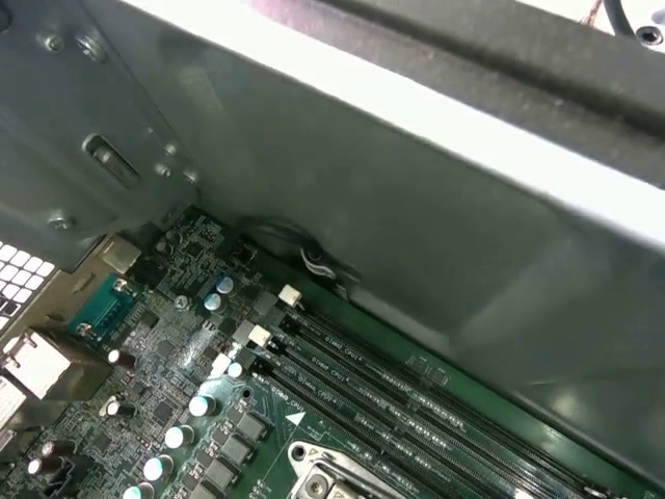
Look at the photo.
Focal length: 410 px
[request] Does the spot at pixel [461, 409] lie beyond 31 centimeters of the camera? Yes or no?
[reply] no
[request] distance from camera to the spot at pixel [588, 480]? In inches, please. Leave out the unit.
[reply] 5.5
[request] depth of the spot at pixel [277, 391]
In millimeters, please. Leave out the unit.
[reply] 157
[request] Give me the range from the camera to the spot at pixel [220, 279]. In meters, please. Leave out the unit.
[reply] 0.169
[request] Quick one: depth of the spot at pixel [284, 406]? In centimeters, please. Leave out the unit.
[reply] 15.5
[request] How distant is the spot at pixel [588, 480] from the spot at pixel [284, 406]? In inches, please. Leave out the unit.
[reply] 4.3
